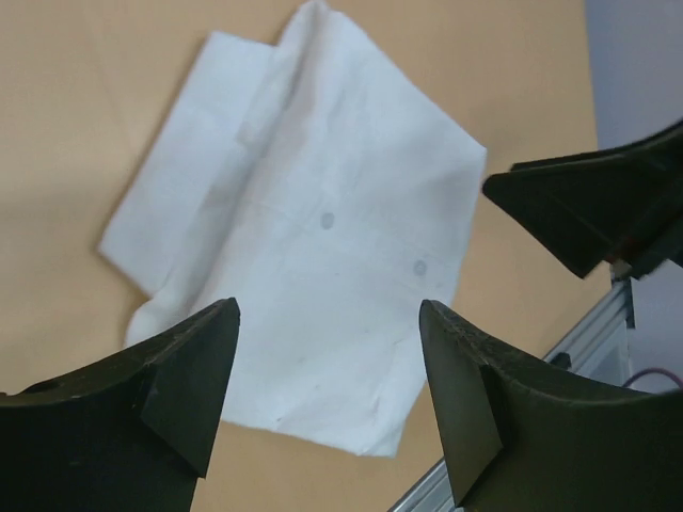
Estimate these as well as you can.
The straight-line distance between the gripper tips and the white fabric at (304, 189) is 14.2 cm.
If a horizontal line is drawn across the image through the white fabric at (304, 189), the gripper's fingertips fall below it.
